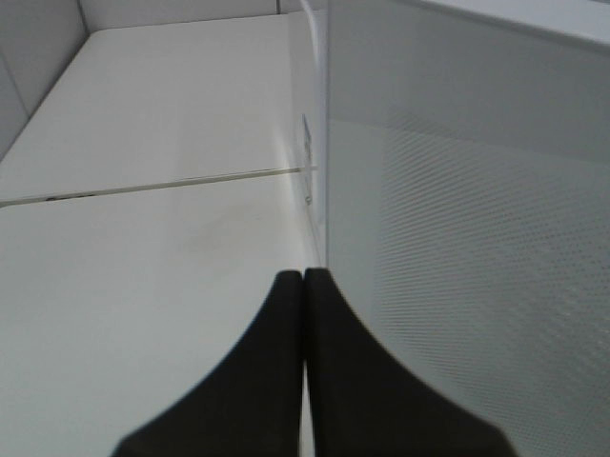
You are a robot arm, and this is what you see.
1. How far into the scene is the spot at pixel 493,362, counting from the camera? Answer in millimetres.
207 millimetres
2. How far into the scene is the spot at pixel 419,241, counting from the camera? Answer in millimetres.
221 millimetres
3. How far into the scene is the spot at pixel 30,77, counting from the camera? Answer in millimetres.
714 millimetres
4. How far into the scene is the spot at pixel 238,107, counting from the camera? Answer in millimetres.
701 millimetres
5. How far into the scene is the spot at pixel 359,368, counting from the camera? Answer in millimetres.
74 millimetres
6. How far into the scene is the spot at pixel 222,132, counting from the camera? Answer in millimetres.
640 millimetres
